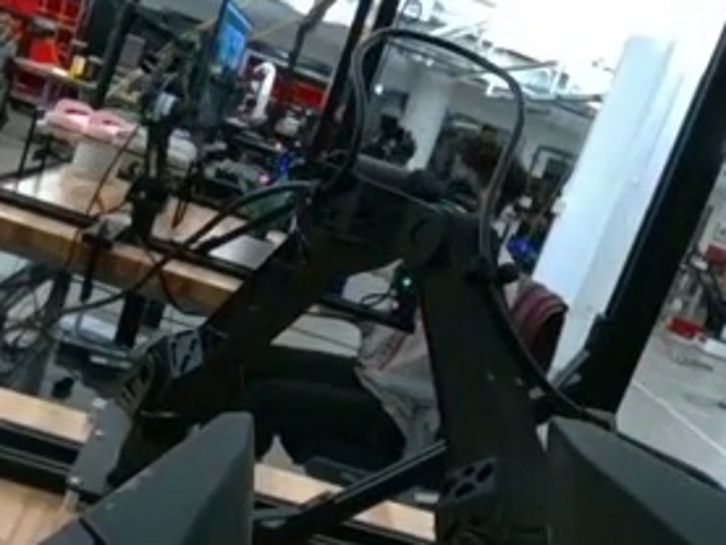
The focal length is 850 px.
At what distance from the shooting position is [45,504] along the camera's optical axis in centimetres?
73.0

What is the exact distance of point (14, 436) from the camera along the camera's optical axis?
794 mm

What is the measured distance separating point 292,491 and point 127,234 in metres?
1.234

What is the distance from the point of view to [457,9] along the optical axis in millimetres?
5081

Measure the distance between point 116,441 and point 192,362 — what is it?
156mm

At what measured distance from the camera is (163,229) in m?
2.050

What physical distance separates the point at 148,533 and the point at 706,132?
2.301 ft

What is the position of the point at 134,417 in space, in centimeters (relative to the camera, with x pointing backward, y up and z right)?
(-76.2, -13.3, -20.8)

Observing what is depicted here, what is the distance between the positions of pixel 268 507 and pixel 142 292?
1.162 metres

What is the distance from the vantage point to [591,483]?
8.8 cm

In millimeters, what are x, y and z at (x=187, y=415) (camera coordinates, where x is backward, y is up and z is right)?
(-757, -129, -159)

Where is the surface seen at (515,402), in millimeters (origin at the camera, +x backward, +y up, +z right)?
(-491, -75, 87)

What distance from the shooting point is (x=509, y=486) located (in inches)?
17.80

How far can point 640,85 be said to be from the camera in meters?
4.542

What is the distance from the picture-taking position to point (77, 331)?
293.5 centimetres

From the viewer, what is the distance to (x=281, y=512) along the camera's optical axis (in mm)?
812
